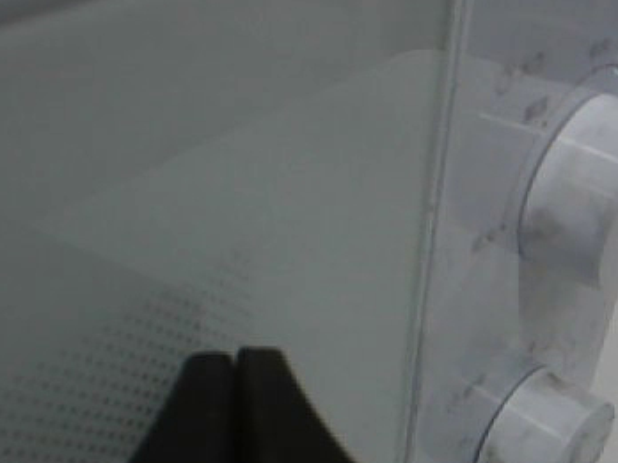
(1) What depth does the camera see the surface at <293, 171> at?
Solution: About 12.7 cm from the camera.
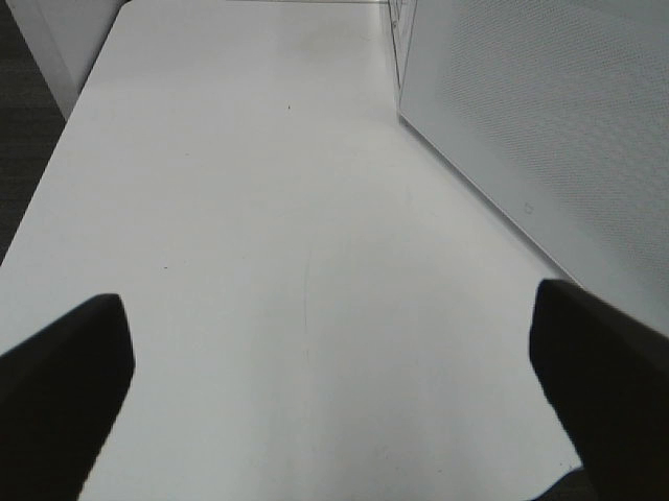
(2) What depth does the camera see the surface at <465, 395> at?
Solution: About 37.1 cm from the camera.
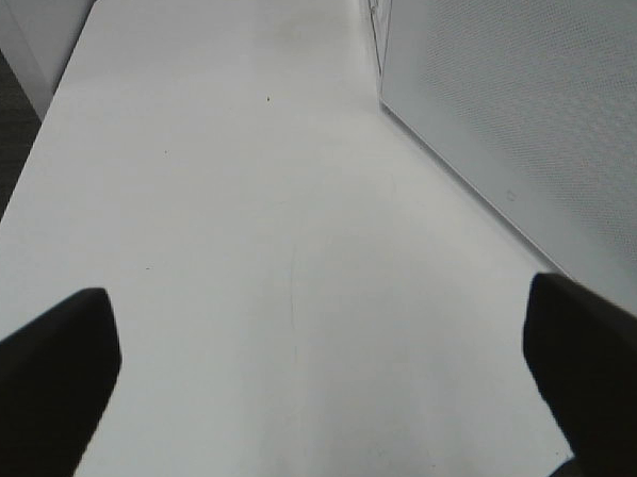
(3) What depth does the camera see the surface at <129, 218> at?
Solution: About 47.2 cm from the camera.
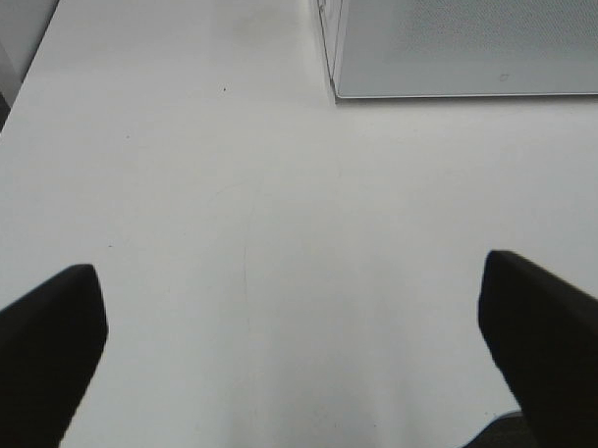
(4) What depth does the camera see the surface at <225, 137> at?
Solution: About 51.1 cm from the camera.
